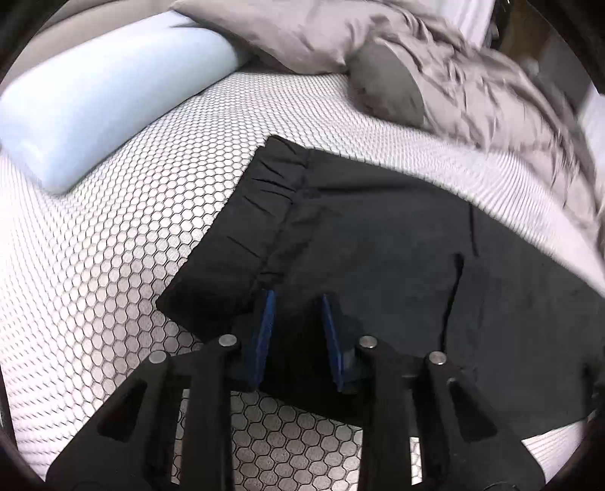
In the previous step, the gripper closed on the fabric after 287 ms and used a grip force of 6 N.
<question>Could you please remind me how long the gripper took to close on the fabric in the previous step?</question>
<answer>The gripper closed on the fabric after 287 ms.</answer>
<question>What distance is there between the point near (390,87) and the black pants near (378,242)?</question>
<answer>The Euclidean distance from the point near (390,87) to the black pants near (378,242) measures 30.7 centimetres.</answer>
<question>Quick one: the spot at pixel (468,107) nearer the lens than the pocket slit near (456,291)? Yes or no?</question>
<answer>no</answer>
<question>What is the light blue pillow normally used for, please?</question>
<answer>Resting one's head while sleeping</answer>
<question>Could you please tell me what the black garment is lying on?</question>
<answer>A white sheet with a honeycomb pattern</answer>
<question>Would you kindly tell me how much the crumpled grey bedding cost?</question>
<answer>I'm afraid I can't tell its price from a photo.</answer>
